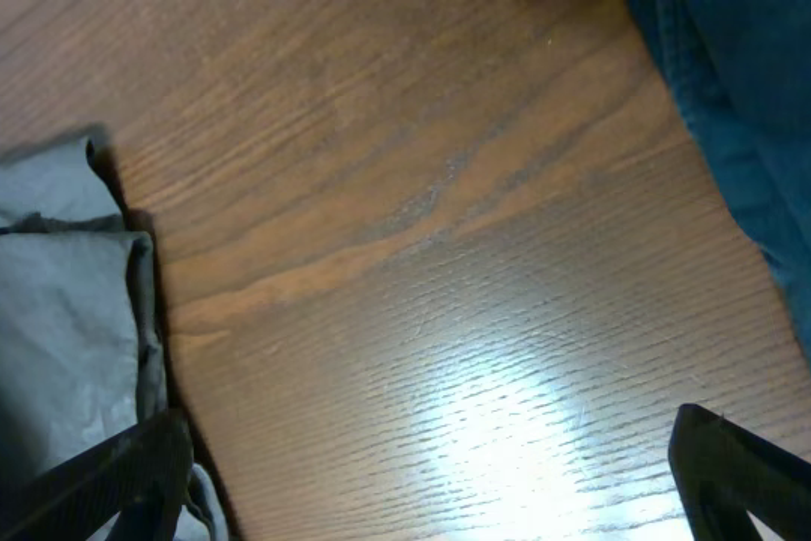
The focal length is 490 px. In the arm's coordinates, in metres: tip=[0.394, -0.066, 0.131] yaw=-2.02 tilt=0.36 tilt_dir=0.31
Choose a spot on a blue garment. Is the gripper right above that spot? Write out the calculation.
Blue garment: at (786, 69)
Where the gripper would land: (503, 294)
Gap right in the picture ≈ 0.097 m
Gap up in the picture ≈ 0.091 m
Picture right, in the arm's axes = (cos(yaw), sin(yaw)) = (cos(-2.02), sin(-2.02)) = (-0.434, -0.901)
Picture up, in the arm's axes = (-sin(yaw), cos(yaw)) = (0.901, -0.434)
Move = gap right · picture right + gap up · picture up = 0.097 · (-0.434, -0.901) + 0.091 · (0.901, -0.434) = (0.040, -0.127) m
Goal = tip + move = (0.394, -0.066) + (0.040, -0.127) = (0.434, -0.193) m
Length of the move = √(0.040² + (-0.127)²) = 0.133 m
Lined up (within 0.02 m)? 0.133 ≥ 0.02, so no
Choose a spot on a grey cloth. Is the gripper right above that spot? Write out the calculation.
Grey cloth: at (56, 340)
Where the gripper would land: (503, 294)
Gap right in the picture ≈ -0.284 m
Gap up in the picture ≈ -0.049 m
Picture right, in the arm's axes = (cos(yaw), sin(yaw)) = (cos(-2.02), sin(-2.02)) = (-0.434, -0.901)
Picture up, in the arm's axes = (-sin(yaw), cos(yaw)) = (0.901, -0.434)
Move = gap right · picture right + gap up · picture up = -0.284 · (-0.434, -0.901) + (-0.049) · (0.901, -0.434) = (0.079, 0.277) m
Goal = tip + move = (0.394, -0.066) + (0.079, 0.277) = (0.473, 0.211) m
Length of the move = √(0.079² + 0.277²) = 0.288 m
Lined up (within 0.02 m)? 0.288 ≥ 0.02, so no
